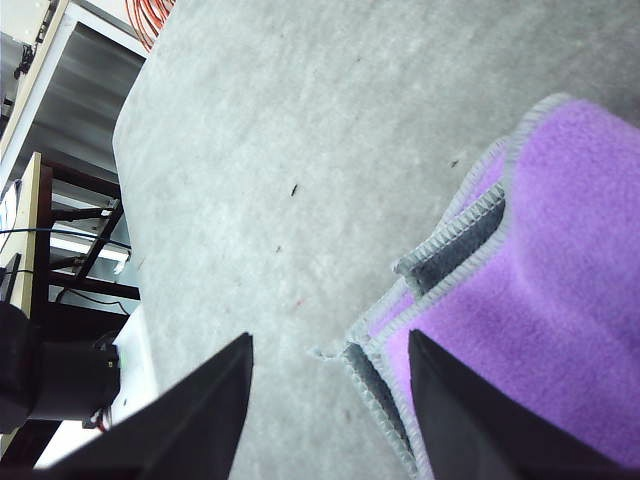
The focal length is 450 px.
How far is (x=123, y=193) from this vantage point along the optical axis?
536 millimetres

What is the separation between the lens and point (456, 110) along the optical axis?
0.662 ft

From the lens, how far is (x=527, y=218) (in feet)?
0.435

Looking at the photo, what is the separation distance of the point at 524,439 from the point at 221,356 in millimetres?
67

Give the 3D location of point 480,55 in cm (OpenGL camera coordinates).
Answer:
(6.7, 8.1, -20.1)

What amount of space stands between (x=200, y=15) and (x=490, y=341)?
1.638ft

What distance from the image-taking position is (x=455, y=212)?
0.174m

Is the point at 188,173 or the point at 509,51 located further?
the point at 188,173

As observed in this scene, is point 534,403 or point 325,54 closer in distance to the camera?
point 534,403

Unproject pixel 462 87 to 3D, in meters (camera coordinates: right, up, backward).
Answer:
(0.060, 0.068, -0.203)

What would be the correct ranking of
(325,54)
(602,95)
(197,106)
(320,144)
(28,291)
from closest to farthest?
(602,95)
(320,144)
(325,54)
(197,106)
(28,291)

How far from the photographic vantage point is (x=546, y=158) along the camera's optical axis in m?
0.131

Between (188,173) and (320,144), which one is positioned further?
(188,173)

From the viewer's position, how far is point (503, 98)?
186 millimetres

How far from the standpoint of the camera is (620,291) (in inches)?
4.63

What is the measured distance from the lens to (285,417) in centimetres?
22.7

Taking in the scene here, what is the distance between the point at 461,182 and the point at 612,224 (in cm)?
7.5

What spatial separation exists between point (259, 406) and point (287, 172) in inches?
5.53

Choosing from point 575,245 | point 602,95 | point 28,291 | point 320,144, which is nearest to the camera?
point 575,245

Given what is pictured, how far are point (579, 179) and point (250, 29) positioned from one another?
34.6 cm

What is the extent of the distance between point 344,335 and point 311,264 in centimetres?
4.8

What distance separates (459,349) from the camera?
145mm

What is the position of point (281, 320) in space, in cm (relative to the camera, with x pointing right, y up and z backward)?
(-2.6, -4.6, -25.1)
